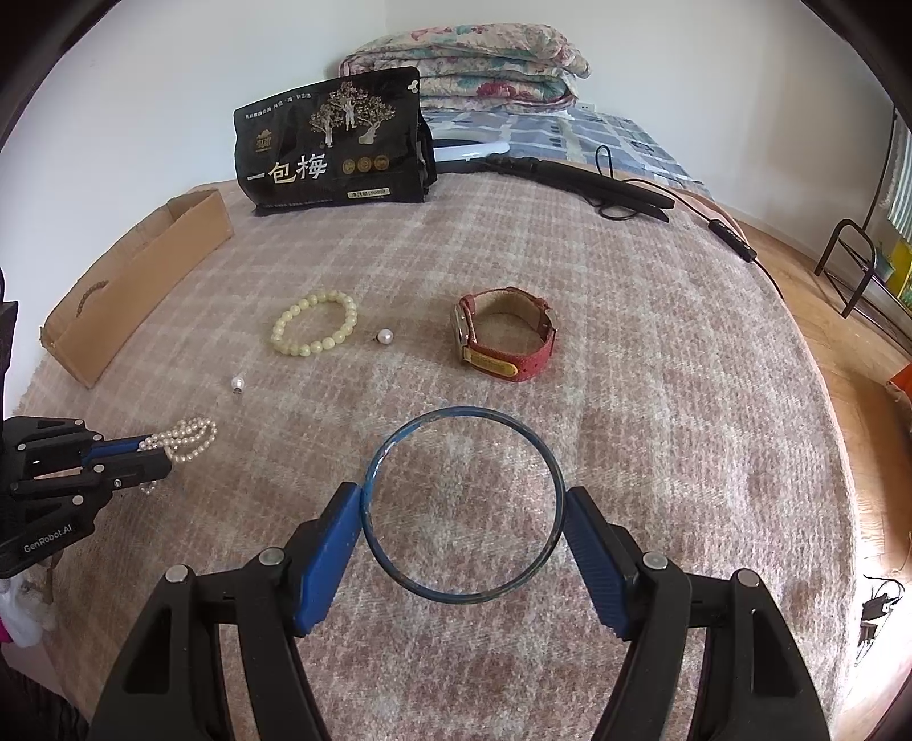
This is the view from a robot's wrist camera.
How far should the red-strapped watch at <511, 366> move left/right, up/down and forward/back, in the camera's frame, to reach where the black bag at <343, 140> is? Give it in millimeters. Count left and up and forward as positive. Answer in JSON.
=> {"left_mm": 145, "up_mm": 250, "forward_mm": 110}
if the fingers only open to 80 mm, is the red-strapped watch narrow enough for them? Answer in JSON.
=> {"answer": true}
